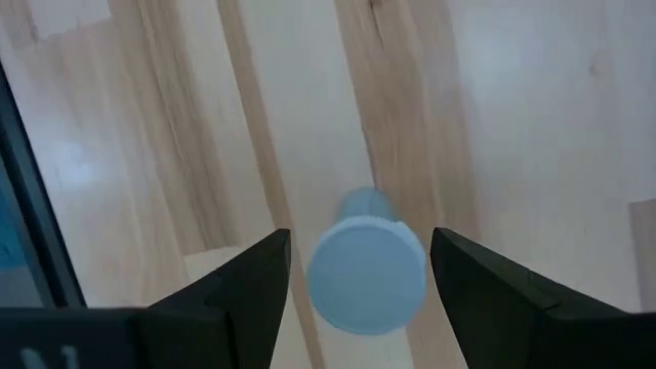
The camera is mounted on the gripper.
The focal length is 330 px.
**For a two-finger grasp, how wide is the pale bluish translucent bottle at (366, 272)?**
About 2.5cm.

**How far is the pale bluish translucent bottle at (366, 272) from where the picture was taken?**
7.1cm or so.

